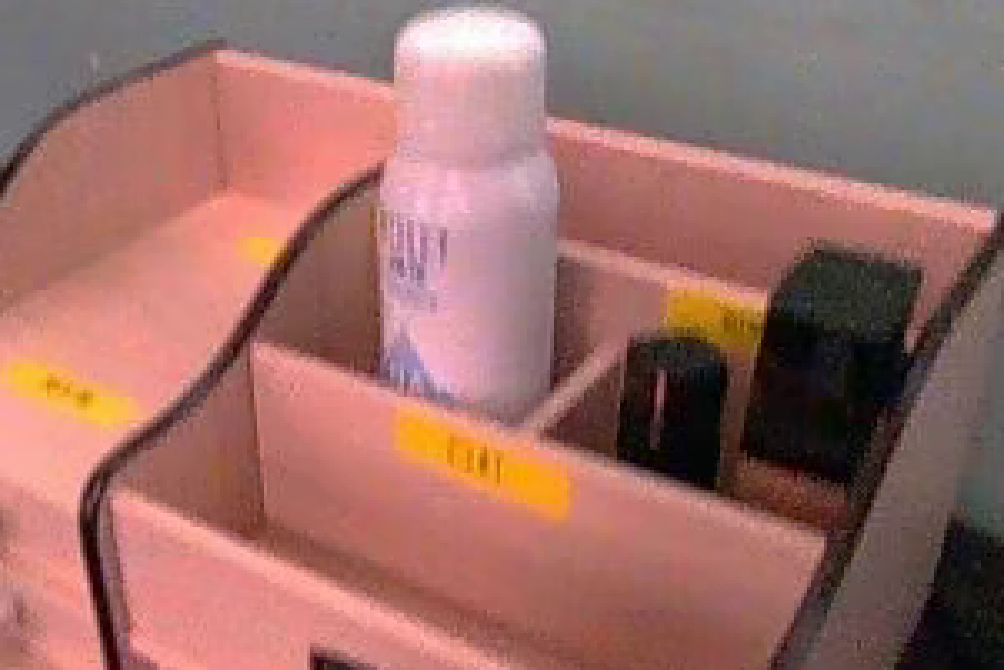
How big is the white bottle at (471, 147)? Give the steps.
True span: about 9.7 cm
Endpoints: (459, 406), (478, 6)
Span in the image = sqrt((478 - 459)^2 + (406 - 6)^2) = 400 px
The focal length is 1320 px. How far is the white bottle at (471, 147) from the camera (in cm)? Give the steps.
Depth = focal length * true span / span in the image = 1320 * 9.7 / 400 = 32.0 cm
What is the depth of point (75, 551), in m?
0.354
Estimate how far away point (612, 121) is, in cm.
47.7
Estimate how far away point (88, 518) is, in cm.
32.7
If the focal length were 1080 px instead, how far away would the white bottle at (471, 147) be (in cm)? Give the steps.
Depth = focal length * true span / span in the image = 1080 * 9.7 / 400 = 26.2 cm
